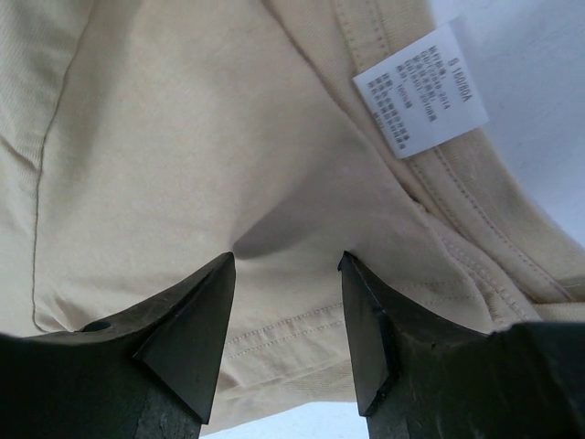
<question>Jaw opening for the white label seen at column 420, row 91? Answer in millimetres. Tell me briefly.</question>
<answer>Best guess: 32 mm.</answer>
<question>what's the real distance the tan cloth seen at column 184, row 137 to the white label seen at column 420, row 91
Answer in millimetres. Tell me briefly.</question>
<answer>About 88 mm apart.</answer>
